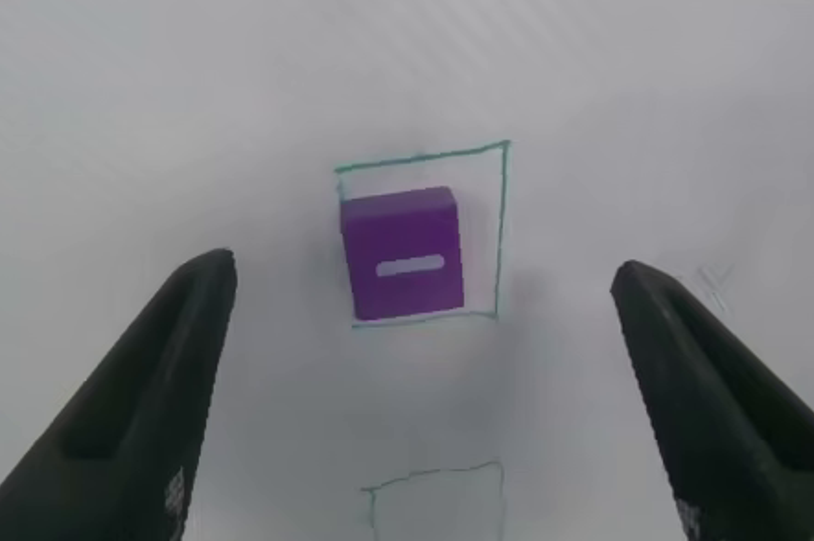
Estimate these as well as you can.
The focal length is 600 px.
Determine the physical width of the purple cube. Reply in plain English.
2.9 cm
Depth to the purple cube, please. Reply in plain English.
Approximately 15.2 cm.
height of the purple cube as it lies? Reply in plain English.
It stands 1.8 cm high.
